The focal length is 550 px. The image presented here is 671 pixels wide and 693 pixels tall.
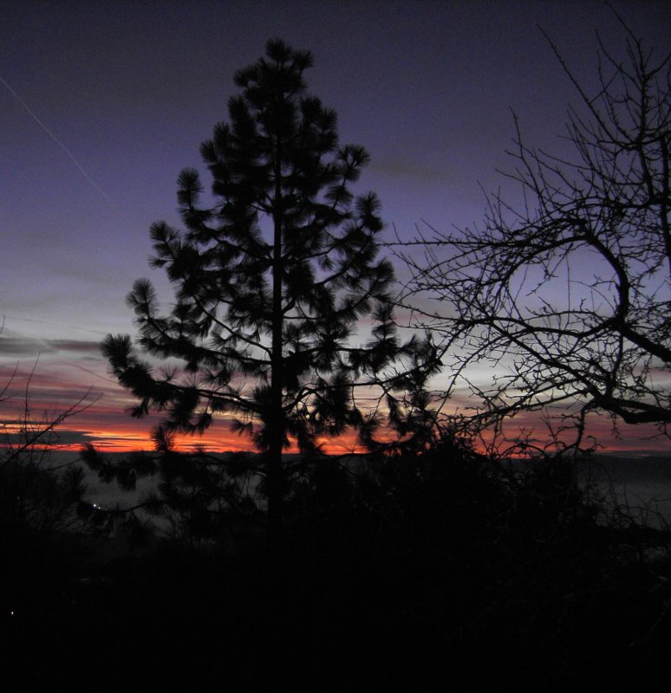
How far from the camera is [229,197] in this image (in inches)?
470

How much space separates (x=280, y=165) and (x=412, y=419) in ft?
30.6

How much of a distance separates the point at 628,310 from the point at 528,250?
2.70ft

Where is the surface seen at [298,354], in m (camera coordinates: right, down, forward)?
(-0.77, 0.17, 11.53)

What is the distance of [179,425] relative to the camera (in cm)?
1123

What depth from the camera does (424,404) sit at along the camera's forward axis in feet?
14.4

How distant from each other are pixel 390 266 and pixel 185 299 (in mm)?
4492

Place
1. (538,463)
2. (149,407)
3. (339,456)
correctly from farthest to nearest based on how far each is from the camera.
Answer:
(149,407) → (339,456) → (538,463)

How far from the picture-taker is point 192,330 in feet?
38.7

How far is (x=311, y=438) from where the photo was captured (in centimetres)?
1154

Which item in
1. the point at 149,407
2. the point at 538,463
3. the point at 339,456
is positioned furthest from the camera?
the point at 149,407

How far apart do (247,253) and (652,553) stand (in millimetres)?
9771

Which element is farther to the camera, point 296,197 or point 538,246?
point 296,197

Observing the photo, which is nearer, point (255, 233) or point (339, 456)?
point (339, 456)

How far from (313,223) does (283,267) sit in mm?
1153

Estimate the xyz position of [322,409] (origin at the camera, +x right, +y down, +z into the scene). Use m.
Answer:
(-0.28, 1.30, 11.48)

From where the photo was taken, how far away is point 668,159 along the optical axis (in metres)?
3.89

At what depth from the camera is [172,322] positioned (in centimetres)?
1169

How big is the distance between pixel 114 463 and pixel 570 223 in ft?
32.1

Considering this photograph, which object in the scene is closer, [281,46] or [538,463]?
[538,463]

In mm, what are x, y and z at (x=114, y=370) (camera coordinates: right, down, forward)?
(-4326, 466, 10805)

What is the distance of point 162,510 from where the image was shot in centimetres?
1091

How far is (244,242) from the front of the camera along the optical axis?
11922 mm
